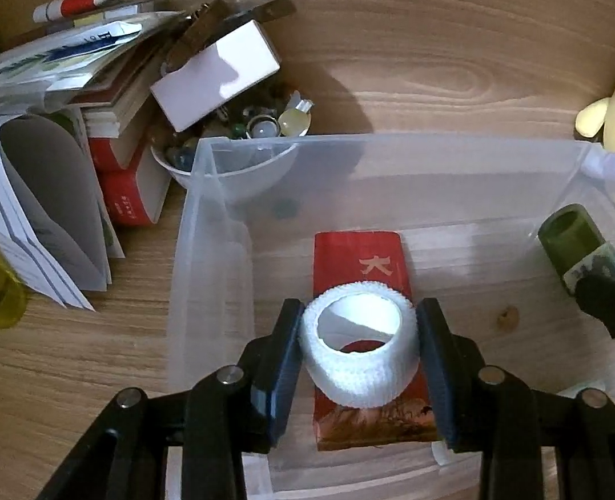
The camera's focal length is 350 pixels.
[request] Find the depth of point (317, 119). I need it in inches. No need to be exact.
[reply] about 11 in
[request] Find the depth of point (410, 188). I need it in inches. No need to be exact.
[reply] about 8 in
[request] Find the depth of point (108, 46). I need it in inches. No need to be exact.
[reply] about 5 in
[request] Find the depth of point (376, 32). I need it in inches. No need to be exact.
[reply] about 9 in
